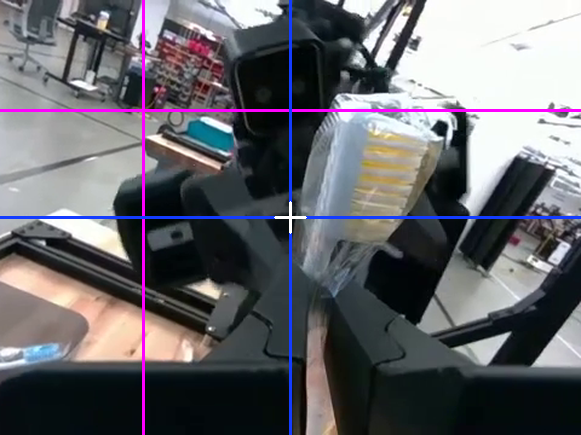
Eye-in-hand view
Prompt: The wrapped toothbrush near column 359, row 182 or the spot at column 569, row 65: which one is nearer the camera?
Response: The wrapped toothbrush near column 359, row 182.

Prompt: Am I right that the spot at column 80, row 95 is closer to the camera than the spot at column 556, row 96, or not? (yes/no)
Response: No.

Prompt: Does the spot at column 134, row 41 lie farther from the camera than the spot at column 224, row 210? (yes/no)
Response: Yes.

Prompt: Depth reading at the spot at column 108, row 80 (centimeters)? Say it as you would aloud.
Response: Five hundred twenty-three centimetres.

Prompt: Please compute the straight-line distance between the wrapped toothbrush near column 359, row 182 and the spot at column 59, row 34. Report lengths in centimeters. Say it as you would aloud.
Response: Six hundred thirty-nine centimetres.

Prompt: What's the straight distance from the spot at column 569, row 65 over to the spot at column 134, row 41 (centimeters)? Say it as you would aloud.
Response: Five hundred six centimetres.

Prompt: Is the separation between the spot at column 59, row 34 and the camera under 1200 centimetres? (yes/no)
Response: Yes.

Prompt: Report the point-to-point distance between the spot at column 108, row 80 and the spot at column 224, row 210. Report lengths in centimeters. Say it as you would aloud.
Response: Five hundred ninety-three centimetres.

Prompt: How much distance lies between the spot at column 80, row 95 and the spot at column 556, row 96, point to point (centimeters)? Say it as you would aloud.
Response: Five hundred eighty-one centimetres.

